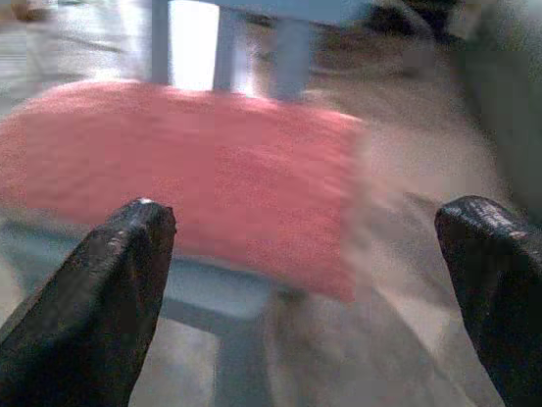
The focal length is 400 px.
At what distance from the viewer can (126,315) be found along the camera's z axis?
0.073 meters

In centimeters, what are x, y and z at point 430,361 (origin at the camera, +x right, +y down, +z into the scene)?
(27.2, 26.9, 68.2)

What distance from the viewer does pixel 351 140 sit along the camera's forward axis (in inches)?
18.77

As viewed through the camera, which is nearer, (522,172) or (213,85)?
(213,85)

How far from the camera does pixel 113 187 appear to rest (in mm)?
388

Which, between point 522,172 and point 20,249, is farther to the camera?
point 522,172

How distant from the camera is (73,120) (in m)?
0.448

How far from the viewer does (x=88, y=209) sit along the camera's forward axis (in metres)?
0.375

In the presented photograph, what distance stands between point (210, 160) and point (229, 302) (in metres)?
0.150

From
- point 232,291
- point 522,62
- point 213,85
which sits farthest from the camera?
point 522,62

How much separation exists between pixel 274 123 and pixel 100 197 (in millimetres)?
219

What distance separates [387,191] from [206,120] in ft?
1.992

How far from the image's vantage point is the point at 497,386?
0.079m

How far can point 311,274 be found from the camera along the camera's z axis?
1.126ft

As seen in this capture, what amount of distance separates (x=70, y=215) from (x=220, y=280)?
0.153m

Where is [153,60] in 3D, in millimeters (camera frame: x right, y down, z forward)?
(-155, -189, 518)

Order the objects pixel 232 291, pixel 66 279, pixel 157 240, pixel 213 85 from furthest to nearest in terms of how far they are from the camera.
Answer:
1. pixel 213 85
2. pixel 232 291
3. pixel 157 240
4. pixel 66 279

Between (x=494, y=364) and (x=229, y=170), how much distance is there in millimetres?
356

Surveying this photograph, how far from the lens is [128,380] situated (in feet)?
0.252

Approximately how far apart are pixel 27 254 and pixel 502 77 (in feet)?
3.068

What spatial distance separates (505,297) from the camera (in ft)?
0.243

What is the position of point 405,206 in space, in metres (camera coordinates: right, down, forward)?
(0.315, 0.007, 0.928)

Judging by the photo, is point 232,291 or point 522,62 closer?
point 232,291
